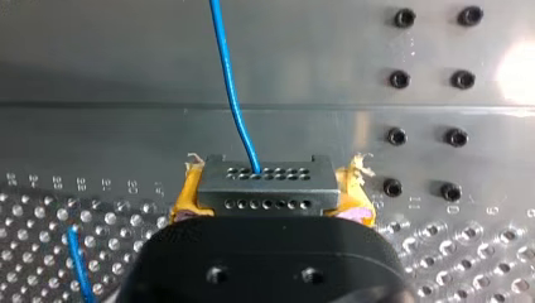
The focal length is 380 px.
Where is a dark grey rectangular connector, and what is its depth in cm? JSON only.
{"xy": [294, 190], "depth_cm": 11.4}
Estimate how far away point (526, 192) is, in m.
0.200
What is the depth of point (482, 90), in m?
0.192
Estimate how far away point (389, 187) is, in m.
0.211
